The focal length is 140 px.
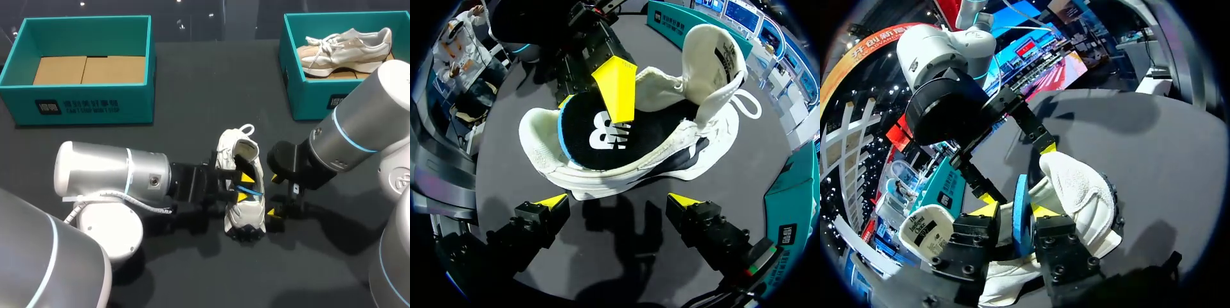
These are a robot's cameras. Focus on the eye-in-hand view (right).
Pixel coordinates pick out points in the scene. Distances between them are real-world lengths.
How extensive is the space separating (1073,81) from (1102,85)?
72.5 centimetres

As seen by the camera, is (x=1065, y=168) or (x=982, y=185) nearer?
(x=1065, y=168)

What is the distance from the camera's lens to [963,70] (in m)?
0.164

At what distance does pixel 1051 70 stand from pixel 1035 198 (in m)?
2.590

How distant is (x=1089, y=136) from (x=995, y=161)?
35.6 centimetres

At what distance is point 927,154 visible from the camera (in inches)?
167.07

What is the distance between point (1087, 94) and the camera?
0.364 meters

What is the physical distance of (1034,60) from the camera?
81.31 inches

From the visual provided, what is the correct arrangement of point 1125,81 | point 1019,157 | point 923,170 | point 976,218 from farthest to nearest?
point 923,170
point 1125,81
point 1019,157
point 976,218

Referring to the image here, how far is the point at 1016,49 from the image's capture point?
1.968 m

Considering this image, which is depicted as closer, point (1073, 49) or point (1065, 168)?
point (1065, 168)

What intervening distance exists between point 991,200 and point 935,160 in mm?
4463

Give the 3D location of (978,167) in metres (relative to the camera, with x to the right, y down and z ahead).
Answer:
(-0.191, 0.064, 0.596)

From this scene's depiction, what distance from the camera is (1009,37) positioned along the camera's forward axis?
2162mm

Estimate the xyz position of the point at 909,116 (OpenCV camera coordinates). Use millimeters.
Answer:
(-94, -32, 84)

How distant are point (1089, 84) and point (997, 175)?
259.6 cm

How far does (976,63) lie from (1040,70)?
7.784ft

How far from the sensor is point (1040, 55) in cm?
203.2

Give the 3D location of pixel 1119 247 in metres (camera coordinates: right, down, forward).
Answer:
(0.108, 0.104, 0.091)

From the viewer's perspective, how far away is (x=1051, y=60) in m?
2.064

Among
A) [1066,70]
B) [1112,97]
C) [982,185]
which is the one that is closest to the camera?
[982,185]

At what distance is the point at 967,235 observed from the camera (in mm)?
66

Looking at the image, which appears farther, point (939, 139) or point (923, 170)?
point (923, 170)
